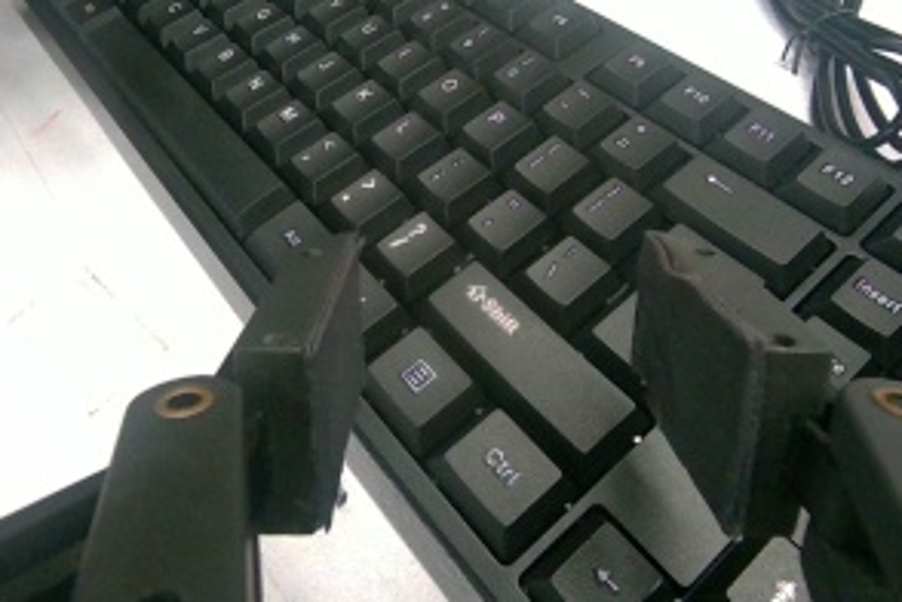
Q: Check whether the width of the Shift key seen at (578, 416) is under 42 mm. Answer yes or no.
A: Yes
